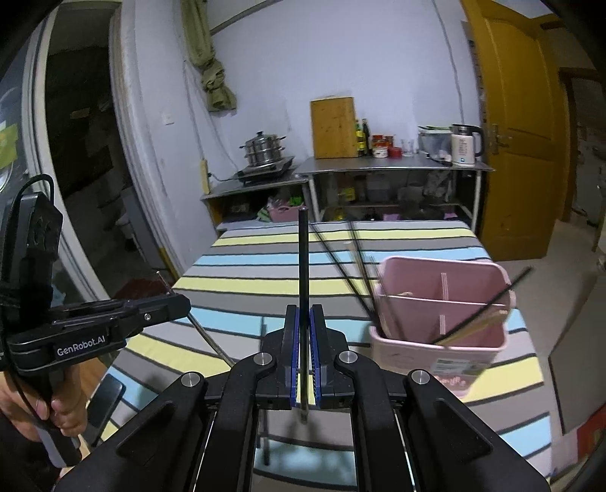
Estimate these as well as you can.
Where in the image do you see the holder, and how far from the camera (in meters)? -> [439, 303], 0.20 metres
